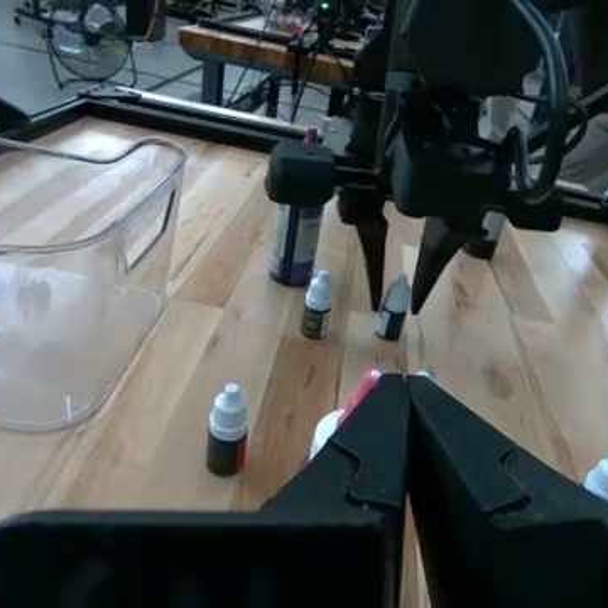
Input: On which side, left or right, of the fingers is the small bottle seen at [228, 423]?
Output: left
Input: How far is the small bottle seen at [228, 423] in front of your fingers, counting only the gripper's forward direction?
Output: 12.0cm
Input: up or down in the cam view to aim at the small bottle seen at [228, 423]
Output: down
